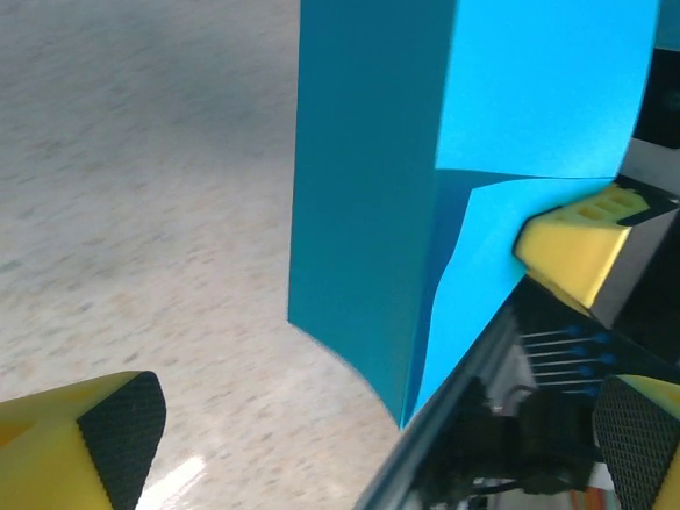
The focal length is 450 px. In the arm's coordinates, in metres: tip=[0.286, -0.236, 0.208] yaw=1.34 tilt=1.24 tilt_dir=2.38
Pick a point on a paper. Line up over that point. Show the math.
Paper: pixel (384, 185)
Spot straight below the gripper: (4, 426)
Error right in the image ≈ 0.017 m
Error up in the image ≈ 0.064 m
Image right, in the arm's axes = (cos(yaw), sin(yaw)) = (cos(1.34), sin(1.34)) = (0.229, 0.973)
Image up, in the arm's axes = (-sin(yaw), cos(yaw)) = (-0.973, 0.229)
Move = error right × image right + error up × image up = 0.017 × (0.229, 0.973) + 0.064 × (-0.973, 0.229) = (-0.058, 0.031) m
New position = tip + move = (0.286, -0.236) + (-0.058, 0.031) = (0.228, -0.205) m
Length of the move = √((-0.058)² + 0.031²) = 0.066 m
Lined up to begin with (within 0.02 m)? 0.066 ≥ 0.02, so no
